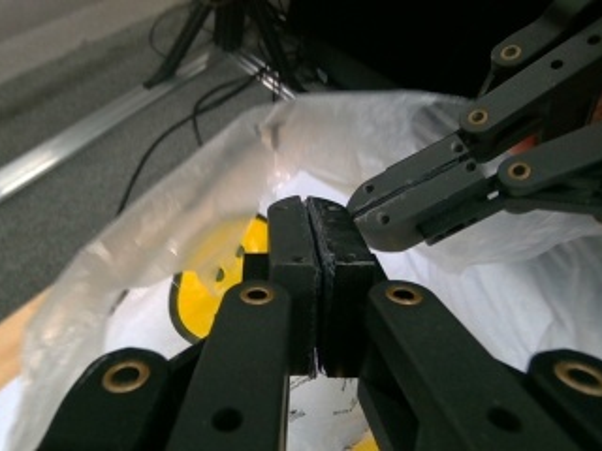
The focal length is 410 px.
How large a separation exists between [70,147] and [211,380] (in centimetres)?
137.7

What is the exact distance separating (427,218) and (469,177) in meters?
0.016

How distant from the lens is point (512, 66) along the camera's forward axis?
0.414 ft

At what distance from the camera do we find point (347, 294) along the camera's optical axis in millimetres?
82

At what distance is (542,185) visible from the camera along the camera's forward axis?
0.109 m

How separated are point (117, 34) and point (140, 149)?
0.548 metres

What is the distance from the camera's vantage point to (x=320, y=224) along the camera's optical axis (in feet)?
0.321

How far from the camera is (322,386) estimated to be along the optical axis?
372 millimetres

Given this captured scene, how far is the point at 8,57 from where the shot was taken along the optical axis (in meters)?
1.316

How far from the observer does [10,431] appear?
1.017 feet

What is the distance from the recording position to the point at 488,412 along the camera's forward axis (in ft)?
0.170

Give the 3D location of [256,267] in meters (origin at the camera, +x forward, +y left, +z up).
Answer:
(0.089, 0.010, -0.009)

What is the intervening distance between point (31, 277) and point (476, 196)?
118.1 cm

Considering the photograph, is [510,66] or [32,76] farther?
[32,76]

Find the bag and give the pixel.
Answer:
(175,217)

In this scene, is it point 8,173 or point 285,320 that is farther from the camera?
point 8,173

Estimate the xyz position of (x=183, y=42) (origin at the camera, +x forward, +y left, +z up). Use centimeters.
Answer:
(137.2, 40.6, 63.3)

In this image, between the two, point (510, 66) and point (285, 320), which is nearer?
point (285, 320)
